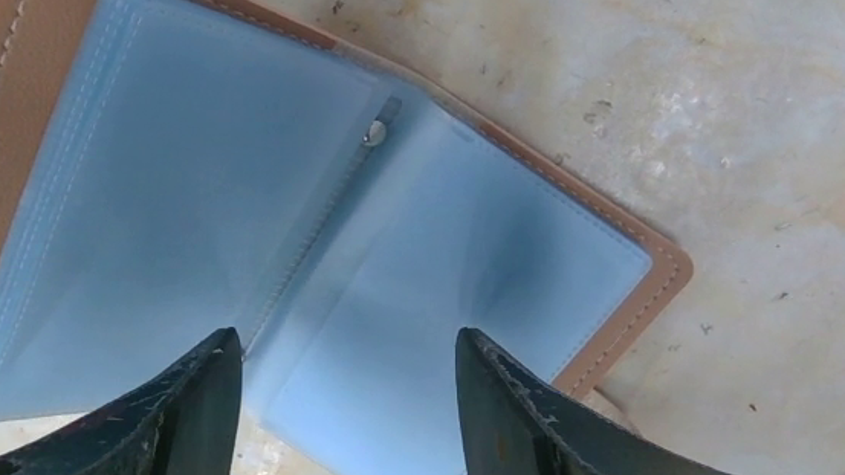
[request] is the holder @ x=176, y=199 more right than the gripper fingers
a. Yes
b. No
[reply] b
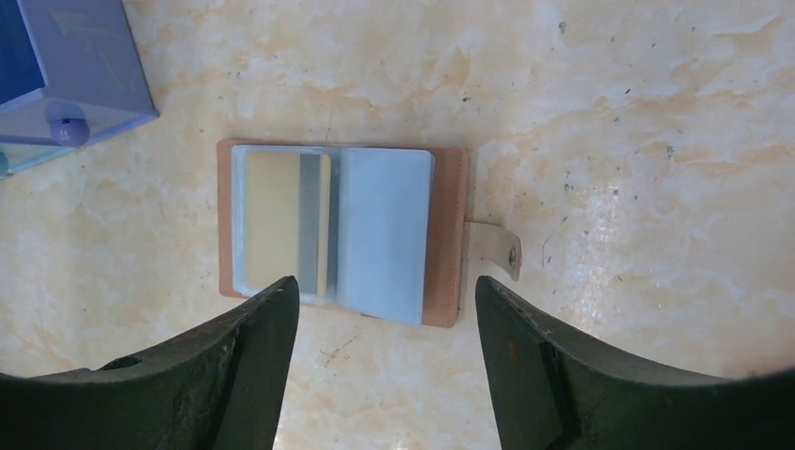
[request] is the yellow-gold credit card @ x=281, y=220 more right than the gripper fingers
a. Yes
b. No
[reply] b
